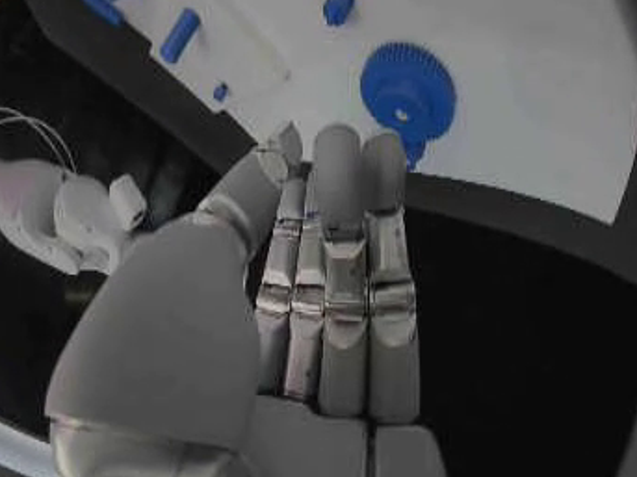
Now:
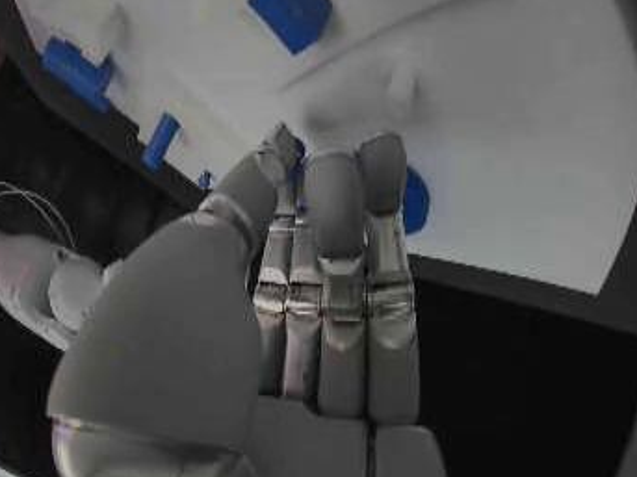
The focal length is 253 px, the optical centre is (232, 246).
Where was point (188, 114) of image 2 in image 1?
[210, 7]
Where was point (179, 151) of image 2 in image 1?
[195, 56]
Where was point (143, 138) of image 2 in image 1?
[158, 45]
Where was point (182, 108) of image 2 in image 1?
[205, 2]
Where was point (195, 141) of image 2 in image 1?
[214, 43]
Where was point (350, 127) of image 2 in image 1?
[380, 10]
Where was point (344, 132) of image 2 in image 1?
[374, 17]
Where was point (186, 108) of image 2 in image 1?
[208, 1]
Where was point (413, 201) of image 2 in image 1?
[440, 92]
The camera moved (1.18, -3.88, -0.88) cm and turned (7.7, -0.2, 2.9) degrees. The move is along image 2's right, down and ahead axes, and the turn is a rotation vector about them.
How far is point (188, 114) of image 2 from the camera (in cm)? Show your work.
Same point in image 1: (210, 7)
Lens distortion: too large to triangulate
Depth by eye ≈ 18.0 cm
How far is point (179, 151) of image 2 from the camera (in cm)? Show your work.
Same point in image 1: (195, 56)
Lens distortion: too large to triangulate
Depth by eye ≈ 25.4 cm
